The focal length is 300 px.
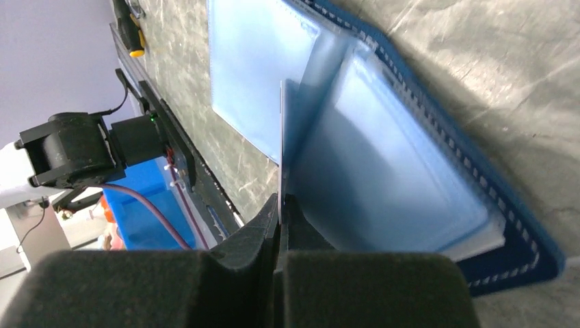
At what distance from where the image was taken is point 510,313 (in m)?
0.09

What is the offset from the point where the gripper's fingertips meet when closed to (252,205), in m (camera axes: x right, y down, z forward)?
(-0.031, 0.017, 0.099)

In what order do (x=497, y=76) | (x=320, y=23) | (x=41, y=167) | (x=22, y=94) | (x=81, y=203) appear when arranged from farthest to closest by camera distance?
(x=81, y=203), (x=22, y=94), (x=41, y=167), (x=320, y=23), (x=497, y=76)

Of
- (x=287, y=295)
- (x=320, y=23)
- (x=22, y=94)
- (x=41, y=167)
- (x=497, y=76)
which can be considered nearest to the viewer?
(x=287, y=295)

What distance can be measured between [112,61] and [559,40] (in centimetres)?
71.7

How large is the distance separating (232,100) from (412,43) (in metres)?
0.10

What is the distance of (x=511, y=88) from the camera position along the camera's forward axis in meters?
0.07

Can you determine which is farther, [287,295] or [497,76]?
[497,76]

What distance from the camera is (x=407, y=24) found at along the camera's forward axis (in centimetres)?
8.5

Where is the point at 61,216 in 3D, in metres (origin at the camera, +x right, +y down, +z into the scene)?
(-0.976, 0.224, 1.226)

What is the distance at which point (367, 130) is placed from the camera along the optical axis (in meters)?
0.10

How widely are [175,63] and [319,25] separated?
24.4 cm

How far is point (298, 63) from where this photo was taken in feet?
0.36

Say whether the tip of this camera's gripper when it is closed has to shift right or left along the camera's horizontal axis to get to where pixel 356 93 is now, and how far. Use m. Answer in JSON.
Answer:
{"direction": "right", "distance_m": 0.027}

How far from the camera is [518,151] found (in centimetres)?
7.3

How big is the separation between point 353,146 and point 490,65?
5.0 cm

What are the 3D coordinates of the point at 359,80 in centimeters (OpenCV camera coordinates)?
(2.1, -2.7, 9.8)

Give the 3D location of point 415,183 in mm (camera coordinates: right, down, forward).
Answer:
(39, 7, 95)

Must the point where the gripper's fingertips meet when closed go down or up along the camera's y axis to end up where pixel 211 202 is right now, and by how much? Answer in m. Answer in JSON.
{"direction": "down", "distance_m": 0.030}

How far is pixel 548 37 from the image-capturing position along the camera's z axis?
0.06 metres

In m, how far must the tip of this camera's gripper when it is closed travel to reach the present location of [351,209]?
0.04

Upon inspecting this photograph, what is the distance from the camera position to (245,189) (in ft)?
0.81

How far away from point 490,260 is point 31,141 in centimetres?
43.5

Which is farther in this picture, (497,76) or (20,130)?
(20,130)

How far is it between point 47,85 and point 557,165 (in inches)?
29.00

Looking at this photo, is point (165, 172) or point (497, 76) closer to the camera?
point (497, 76)

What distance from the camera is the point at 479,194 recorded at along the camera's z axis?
0.08m
